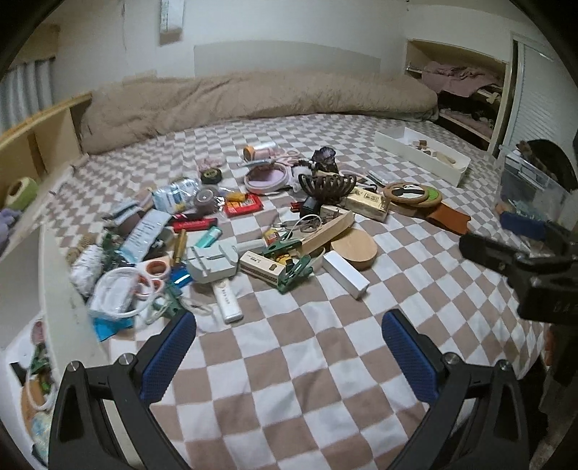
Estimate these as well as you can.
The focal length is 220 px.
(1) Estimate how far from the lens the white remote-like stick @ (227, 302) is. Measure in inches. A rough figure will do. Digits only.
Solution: 9
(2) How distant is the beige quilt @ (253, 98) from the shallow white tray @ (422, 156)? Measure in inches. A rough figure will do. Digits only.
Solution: 28
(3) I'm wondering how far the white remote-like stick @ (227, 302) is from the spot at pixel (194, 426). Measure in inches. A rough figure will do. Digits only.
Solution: 6
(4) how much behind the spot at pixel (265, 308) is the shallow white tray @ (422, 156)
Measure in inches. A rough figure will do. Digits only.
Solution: 11
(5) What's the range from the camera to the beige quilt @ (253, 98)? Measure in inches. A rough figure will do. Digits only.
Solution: 31
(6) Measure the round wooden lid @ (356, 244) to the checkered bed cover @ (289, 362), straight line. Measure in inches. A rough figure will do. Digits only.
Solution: 7
